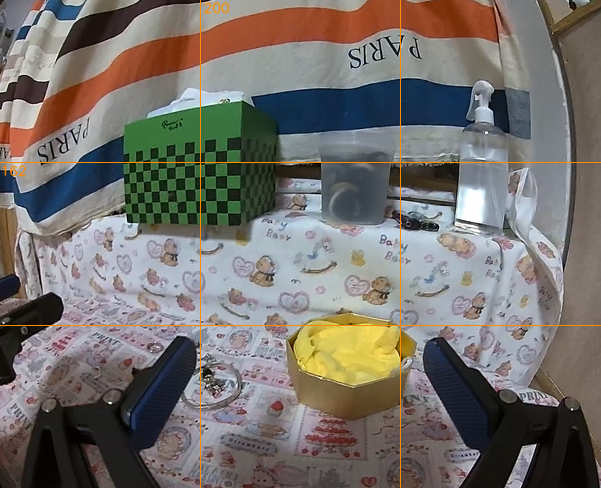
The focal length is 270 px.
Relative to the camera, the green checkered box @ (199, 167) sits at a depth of 264 millimetres.
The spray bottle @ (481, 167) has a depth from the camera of 275 millimetres.
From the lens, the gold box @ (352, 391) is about 179 millimetres away.
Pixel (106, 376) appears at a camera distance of 199 millimetres.
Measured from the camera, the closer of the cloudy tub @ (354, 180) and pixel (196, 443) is pixel (196, 443).
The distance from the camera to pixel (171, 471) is 120 millimetres.
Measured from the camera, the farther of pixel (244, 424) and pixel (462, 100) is pixel (462, 100).
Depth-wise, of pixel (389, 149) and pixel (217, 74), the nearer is pixel (389, 149).
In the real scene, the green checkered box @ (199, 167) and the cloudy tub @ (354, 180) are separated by 168 millimetres, point to point.
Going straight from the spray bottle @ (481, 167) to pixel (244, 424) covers 382 millimetres.
